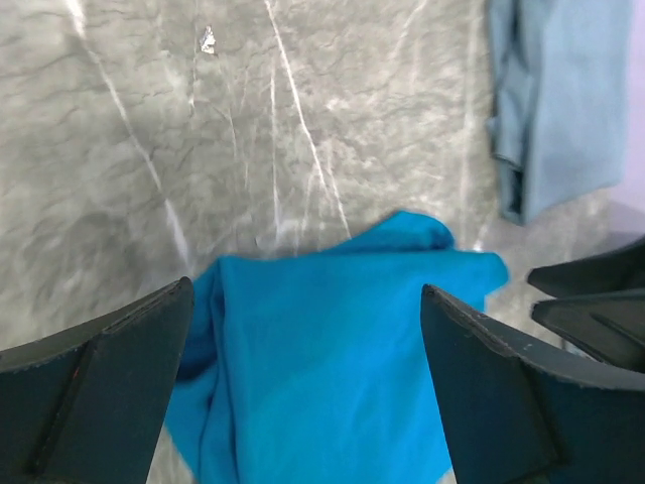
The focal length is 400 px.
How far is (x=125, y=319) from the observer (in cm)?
10.3

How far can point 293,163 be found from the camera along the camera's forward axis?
24.2cm

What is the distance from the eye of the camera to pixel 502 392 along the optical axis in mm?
81

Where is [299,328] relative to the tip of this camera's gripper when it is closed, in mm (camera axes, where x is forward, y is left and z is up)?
(69, 6, -29)

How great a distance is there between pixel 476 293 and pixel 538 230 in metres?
0.22

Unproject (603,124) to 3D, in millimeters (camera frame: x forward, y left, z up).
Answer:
(466, -337, 143)

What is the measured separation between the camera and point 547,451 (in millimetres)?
66

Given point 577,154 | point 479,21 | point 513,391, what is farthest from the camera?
point 577,154

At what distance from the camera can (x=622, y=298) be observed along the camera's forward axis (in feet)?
0.79

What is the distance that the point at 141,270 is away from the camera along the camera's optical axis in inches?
7.60

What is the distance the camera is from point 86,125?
17.4cm

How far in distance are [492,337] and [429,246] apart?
0.22 meters

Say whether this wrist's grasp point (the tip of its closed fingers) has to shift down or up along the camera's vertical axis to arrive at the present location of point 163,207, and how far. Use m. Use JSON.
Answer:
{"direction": "up", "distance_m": 0.036}

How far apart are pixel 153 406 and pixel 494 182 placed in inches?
14.40

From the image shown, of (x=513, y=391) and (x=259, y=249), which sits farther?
(x=259, y=249)

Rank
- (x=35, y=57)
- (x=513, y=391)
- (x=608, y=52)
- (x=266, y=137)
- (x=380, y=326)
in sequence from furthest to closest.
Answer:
(x=608, y=52), (x=380, y=326), (x=266, y=137), (x=35, y=57), (x=513, y=391)

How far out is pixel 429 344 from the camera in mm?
135

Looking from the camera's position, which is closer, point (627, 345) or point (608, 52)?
point (627, 345)

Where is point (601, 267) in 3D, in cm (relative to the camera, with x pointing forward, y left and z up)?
(31.4, -22.6, -1.9)

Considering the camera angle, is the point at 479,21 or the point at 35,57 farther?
the point at 479,21

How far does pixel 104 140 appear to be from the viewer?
178mm

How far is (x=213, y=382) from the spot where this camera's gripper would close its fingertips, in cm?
8.5

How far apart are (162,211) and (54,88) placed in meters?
0.07

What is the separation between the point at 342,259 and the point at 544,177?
0.26 m

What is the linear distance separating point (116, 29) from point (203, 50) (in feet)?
0.13

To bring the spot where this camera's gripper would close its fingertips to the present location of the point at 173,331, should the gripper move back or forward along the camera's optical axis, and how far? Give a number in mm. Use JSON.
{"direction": "back", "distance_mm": 19}

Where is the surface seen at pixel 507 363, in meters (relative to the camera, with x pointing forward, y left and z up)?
(0.079, -0.038, -0.024)
